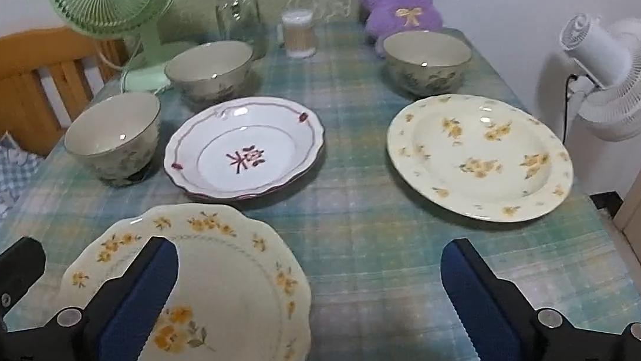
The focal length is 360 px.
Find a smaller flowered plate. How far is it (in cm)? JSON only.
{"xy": [244, 147], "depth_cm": 41.7}
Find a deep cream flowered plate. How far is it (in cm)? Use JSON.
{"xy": [475, 155], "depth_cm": 37.3}
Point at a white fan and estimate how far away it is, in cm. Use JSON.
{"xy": [612, 92], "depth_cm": 54.1}
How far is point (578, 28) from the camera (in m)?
0.544
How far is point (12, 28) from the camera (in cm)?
67.1
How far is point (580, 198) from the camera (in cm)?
30.8
